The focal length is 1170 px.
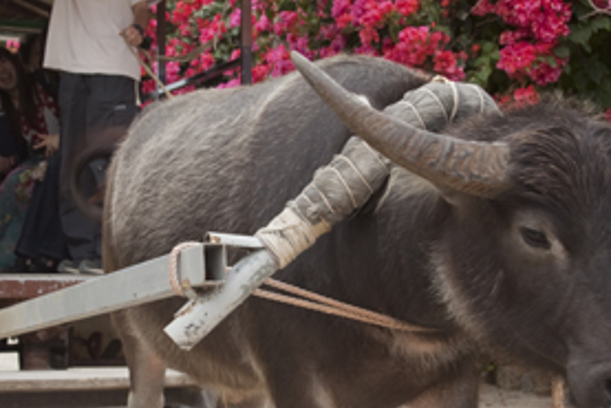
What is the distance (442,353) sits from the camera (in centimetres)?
321

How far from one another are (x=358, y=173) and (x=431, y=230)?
0.24 meters

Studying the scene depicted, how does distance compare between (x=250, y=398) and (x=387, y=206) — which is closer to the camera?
(x=387, y=206)

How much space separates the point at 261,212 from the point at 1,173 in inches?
176

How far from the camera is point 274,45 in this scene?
7823 mm

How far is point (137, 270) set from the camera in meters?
3.03

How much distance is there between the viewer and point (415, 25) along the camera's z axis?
671 cm

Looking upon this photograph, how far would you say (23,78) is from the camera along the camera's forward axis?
24.5 ft

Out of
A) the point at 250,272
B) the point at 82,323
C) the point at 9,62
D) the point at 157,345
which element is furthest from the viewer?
the point at 9,62

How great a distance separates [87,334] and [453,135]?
3426mm

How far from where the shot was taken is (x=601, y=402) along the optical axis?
2620 mm

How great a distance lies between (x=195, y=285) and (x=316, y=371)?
0.66 m

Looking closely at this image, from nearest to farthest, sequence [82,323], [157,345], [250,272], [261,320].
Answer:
[250,272] → [261,320] → [157,345] → [82,323]

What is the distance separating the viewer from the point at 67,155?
235 inches

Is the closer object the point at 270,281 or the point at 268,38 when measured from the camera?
the point at 270,281

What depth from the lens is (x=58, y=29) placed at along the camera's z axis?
5997 mm

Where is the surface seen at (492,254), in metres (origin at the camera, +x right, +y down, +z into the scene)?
(0.46, 0.12, 2.89)

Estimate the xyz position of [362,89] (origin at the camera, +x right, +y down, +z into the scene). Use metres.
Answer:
(0.17, -0.33, 3.43)

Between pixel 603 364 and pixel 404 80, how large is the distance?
46.4 inches

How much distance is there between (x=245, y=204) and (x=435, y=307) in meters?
0.80

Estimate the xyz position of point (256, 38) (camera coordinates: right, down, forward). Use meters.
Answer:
(-0.33, -1.12, 7.91)

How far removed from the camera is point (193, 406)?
5.57 meters

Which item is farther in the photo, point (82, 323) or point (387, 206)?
point (82, 323)
